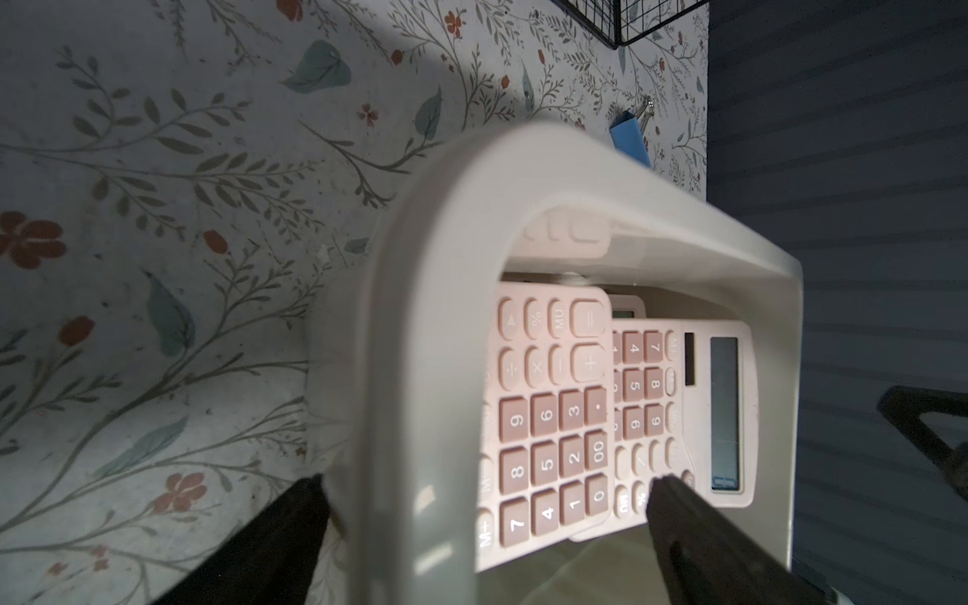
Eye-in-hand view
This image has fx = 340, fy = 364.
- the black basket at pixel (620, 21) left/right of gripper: Right
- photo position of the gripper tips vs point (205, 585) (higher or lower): Higher
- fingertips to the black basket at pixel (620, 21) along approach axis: 33.9 centimeters
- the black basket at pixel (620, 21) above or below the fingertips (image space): Above
